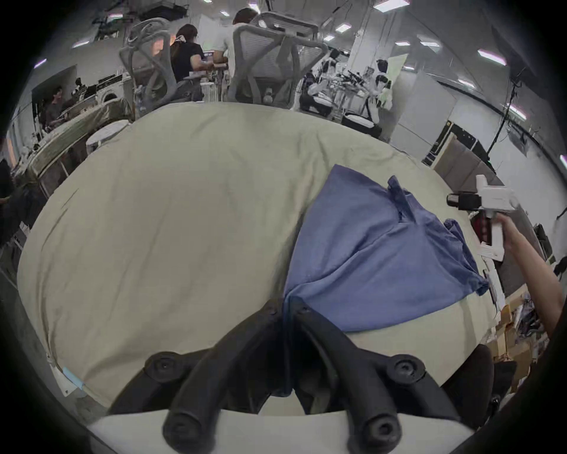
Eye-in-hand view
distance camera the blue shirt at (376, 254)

23.1 centimeters

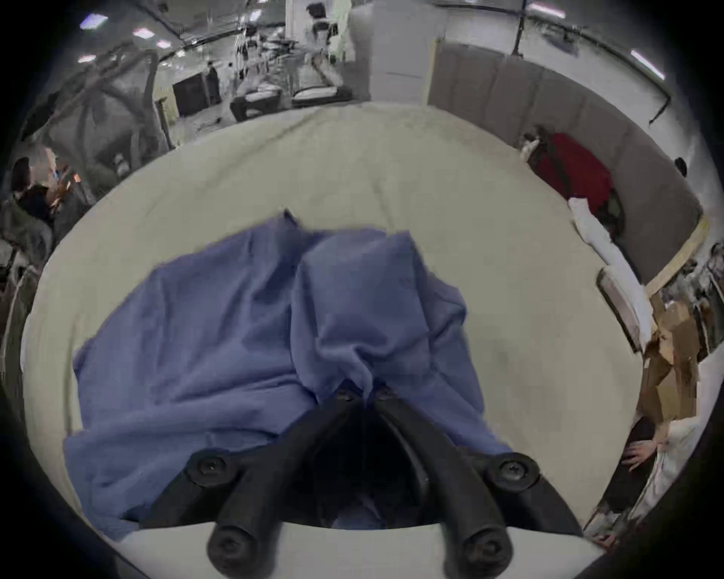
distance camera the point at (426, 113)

57.0 centimeters

